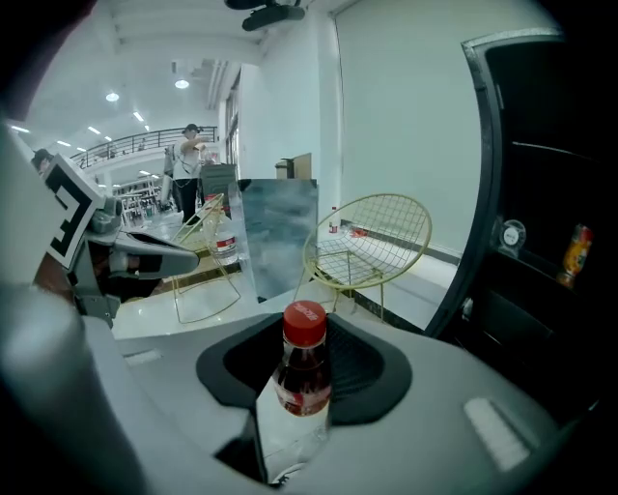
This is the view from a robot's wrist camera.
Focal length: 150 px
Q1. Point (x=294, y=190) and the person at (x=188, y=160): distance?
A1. 1.851 metres

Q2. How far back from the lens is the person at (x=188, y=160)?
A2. 1.502 metres

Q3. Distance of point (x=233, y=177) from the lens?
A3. 1.810 metres

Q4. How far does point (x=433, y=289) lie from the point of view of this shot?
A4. 0.537 metres

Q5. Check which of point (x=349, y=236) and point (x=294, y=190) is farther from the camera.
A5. point (x=349, y=236)

